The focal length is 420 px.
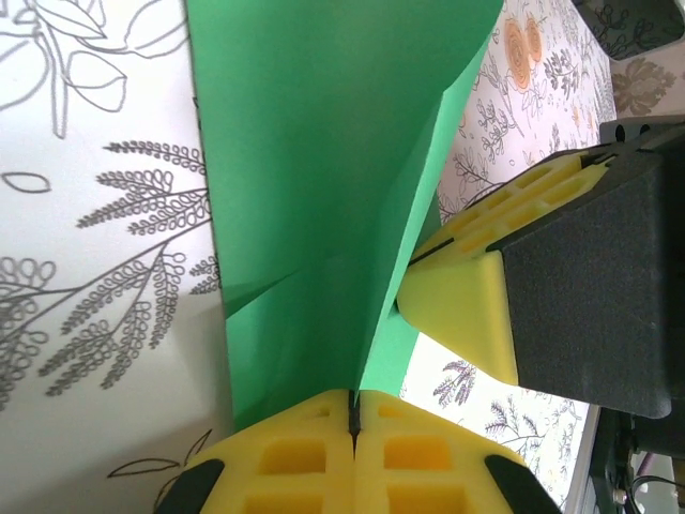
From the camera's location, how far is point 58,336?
0.204 feet

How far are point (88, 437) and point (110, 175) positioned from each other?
42mm

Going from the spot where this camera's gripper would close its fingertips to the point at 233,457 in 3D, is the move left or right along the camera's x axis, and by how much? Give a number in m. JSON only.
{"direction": "left", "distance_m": 0.019}

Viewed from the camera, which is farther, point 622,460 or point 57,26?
point 622,460

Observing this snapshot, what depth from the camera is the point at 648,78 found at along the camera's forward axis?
501 millimetres

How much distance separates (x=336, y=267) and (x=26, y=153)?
2.45 inches

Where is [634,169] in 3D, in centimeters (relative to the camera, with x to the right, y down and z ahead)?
(6.0, -1.8, 8.6)

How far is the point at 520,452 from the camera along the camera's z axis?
0.662ft

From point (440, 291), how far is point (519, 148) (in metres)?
0.153

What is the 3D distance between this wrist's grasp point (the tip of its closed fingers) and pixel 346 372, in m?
0.010

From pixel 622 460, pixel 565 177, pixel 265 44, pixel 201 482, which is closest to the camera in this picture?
pixel 201 482

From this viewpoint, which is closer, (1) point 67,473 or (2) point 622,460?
(1) point 67,473

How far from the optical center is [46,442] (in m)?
0.060

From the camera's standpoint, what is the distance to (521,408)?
0.205 metres

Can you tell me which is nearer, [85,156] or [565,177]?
[85,156]

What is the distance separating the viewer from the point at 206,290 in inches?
3.19

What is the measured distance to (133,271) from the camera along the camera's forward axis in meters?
0.071

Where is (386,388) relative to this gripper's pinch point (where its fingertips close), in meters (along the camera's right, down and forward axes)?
(0.010, 0.003, 0.025)

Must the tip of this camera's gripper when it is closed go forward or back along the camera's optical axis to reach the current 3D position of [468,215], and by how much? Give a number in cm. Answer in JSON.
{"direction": "forward", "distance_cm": 3.9}

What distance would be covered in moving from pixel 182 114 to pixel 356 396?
0.065 metres

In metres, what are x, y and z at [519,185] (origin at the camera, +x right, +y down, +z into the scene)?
(0.054, -0.022, 0.129)

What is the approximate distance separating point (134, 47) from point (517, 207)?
95 mm

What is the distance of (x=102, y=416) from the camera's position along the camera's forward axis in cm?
6.6

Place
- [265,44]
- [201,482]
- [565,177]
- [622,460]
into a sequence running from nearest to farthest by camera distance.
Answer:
[201,482] < [265,44] < [565,177] < [622,460]

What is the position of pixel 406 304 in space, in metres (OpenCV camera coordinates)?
(0.017, 0.014, 0.121)

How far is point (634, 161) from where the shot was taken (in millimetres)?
90
